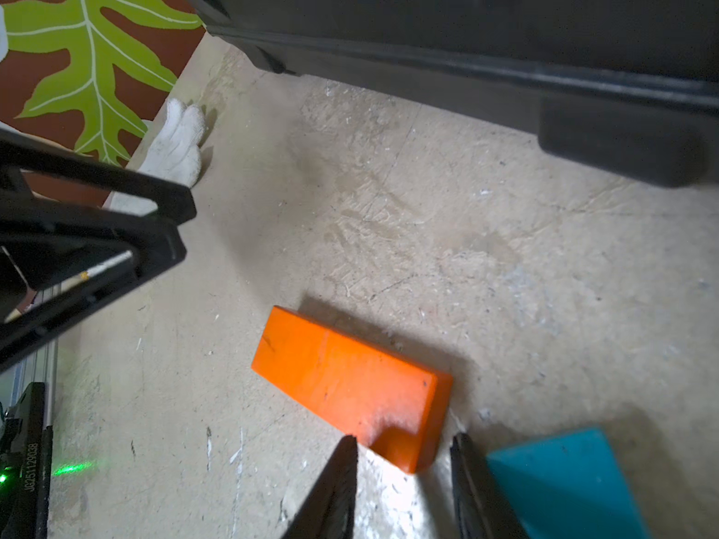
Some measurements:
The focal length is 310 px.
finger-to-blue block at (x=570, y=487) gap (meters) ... 0.045
